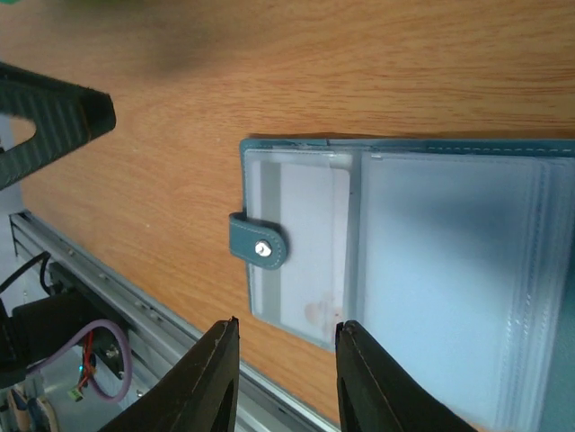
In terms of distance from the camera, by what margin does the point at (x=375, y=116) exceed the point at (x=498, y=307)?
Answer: The point at (x=375, y=116) sits deeper in the scene than the point at (x=498, y=307), by 2.7 cm.
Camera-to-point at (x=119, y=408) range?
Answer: The camera sees the point at (x=119, y=408) at a depth of 40.0 cm.
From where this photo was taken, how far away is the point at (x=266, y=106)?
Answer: Along the camera's viewing axis, the point at (x=266, y=106) is 18.0 cm out.
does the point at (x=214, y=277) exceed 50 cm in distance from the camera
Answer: nope
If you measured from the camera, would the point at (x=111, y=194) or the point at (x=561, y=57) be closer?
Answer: Of the point at (x=111, y=194) and the point at (x=561, y=57), the lower depth value goes to the point at (x=561, y=57).
